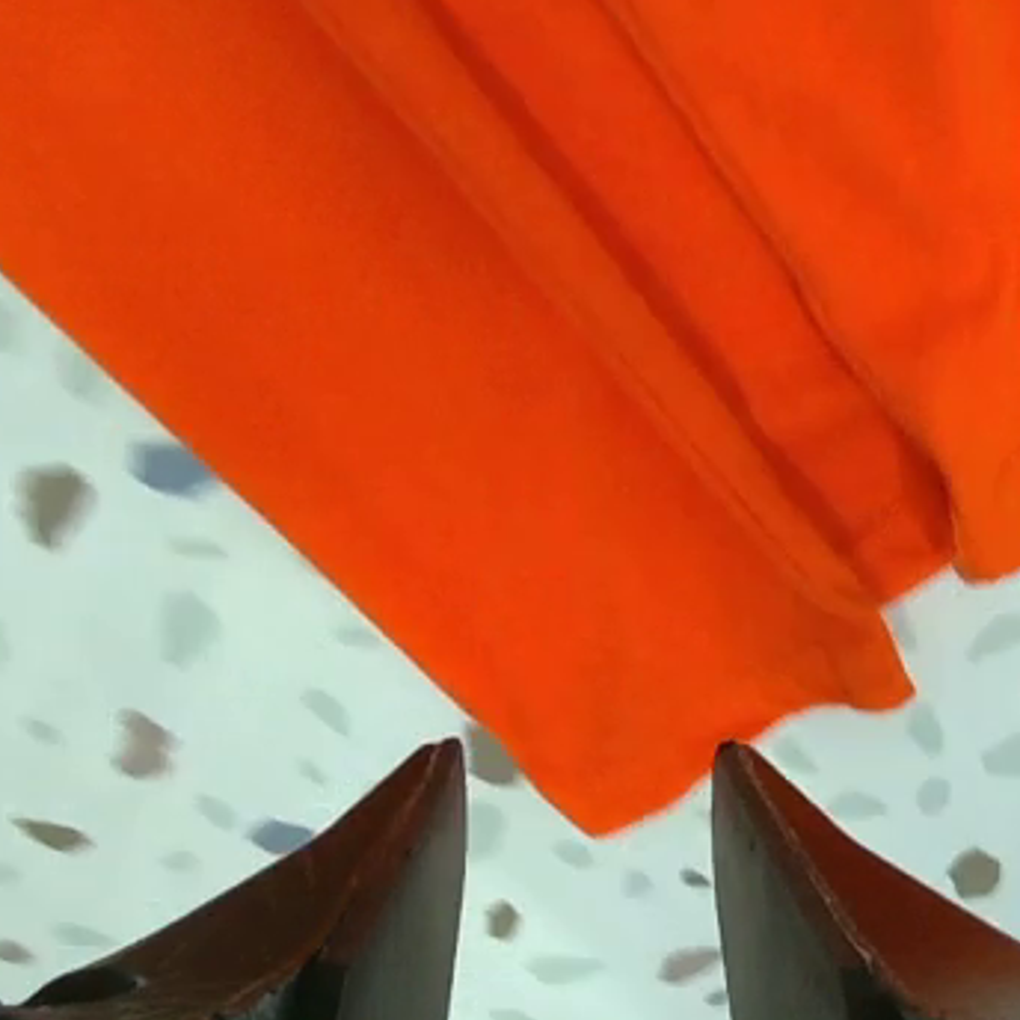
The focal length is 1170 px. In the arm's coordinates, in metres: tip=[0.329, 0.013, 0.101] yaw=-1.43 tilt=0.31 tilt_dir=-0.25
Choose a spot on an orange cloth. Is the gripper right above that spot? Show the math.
Orange cloth: pixel (636, 280)
Where the gripper would land: (531, 452)
Offset right in the image ≈ 0.020 m
Offset up in the image ≈ 0.034 m
Image right, in the arm's axes = (cos(yaw), sin(yaw)) = (cos(-1.43), sin(-1.43)) = (0.140, -0.990)
Image up, in the arm's axes = (-sin(yaw), cos(yaw)) = (0.990, 0.140)
Move = offset right * image right + offset up * image up = 0.020 * (0.140, -0.990) + 0.034 * (0.990, 0.140) = (0.036, -0.015) m
Target = tip + move = (0.329, 0.013) + (0.036, -0.015) = (0.365, -0.002) m
Distance to move = sqrt(0.036^2 + (-0.015)^2) = 0.039 m
Lined up (within 0.02 m)? 0.039 >= 0.02, so no
